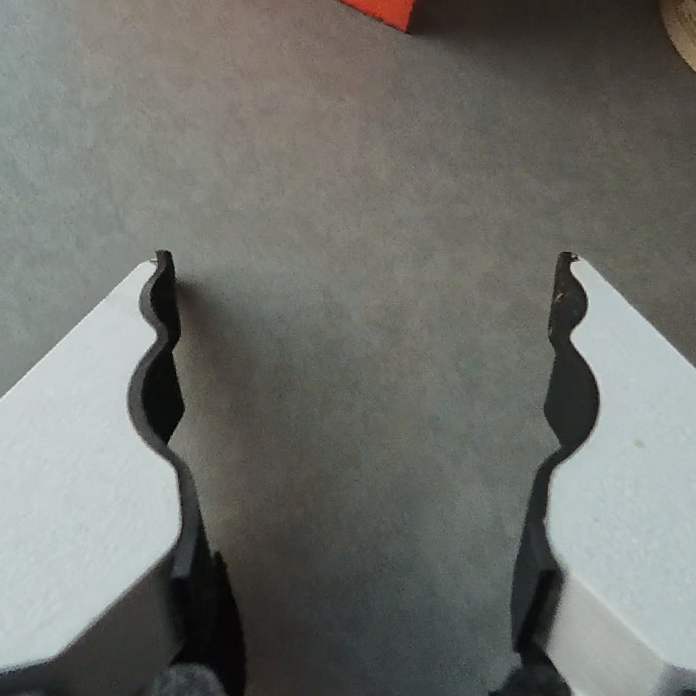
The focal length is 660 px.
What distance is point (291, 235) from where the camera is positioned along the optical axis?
160 millimetres

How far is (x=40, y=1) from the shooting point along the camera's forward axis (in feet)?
0.547

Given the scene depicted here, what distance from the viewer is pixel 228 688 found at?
13.5 centimetres

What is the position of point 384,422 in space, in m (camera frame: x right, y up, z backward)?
(0.008, -0.017, -0.152)

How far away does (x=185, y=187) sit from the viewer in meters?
0.160

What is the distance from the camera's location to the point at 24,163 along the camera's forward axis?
0.156 metres

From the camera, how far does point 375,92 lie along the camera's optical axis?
172 mm

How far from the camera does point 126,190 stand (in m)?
0.158

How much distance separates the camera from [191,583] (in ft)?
0.240

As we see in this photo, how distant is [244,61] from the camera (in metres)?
0.170
